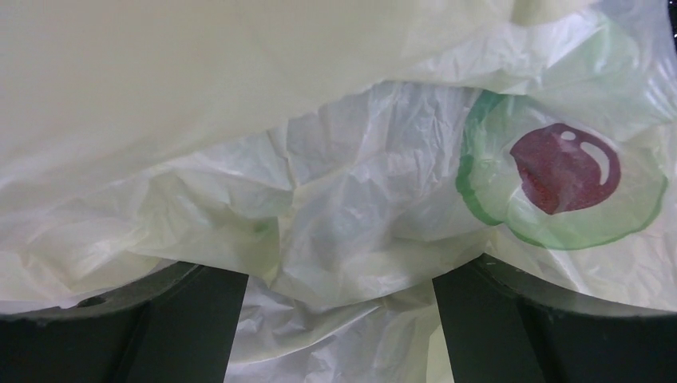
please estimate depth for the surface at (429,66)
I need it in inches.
3.1 in
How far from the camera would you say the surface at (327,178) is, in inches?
3.3 in
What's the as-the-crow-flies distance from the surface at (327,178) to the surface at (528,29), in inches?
2.2 in
